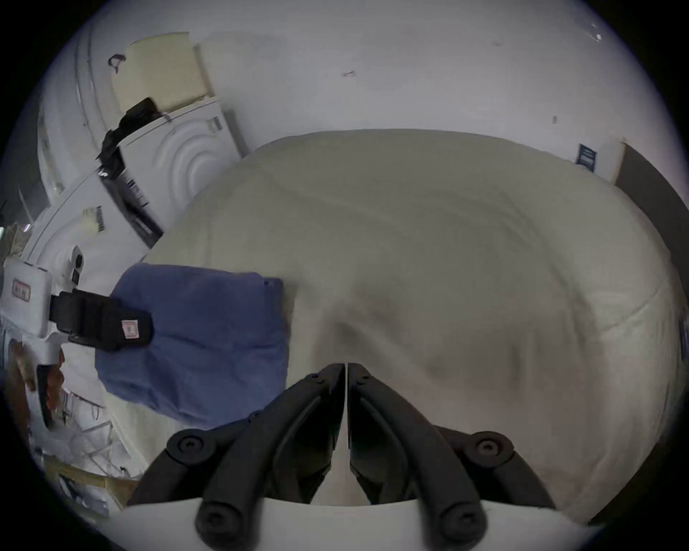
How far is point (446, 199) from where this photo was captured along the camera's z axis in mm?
258

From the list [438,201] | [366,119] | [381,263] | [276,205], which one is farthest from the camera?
[366,119]

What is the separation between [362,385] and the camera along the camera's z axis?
80 mm

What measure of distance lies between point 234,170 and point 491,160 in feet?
2.52

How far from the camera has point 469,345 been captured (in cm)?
13.8

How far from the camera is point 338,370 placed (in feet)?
0.32

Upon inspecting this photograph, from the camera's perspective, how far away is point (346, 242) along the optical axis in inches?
9.23

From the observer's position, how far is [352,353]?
15.5cm

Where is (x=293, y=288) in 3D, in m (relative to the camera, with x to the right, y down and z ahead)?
(-0.053, 0.013, 0.206)

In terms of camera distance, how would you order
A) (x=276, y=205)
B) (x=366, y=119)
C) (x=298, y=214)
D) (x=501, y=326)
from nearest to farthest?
1. (x=501, y=326)
2. (x=298, y=214)
3. (x=276, y=205)
4. (x=366, y=119)

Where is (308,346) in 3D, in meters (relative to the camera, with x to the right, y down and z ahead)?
(-0.031, 0.060, 0.165)

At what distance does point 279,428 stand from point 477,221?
0.921ft

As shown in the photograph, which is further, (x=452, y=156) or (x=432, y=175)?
(x=452, y=156)

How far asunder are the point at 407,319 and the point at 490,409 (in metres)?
0.10

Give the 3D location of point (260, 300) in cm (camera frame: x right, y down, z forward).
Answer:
(-8.6, 2.5, 19.8)

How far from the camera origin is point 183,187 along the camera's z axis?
1.793ft

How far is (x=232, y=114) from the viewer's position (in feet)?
2.43

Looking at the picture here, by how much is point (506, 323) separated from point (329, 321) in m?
0.16

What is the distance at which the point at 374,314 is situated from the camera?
17.3 cm

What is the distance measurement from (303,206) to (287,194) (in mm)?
70

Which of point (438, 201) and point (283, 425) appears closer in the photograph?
point (283, 425)

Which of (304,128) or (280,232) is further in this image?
(304,128)

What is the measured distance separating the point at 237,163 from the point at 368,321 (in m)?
0.81
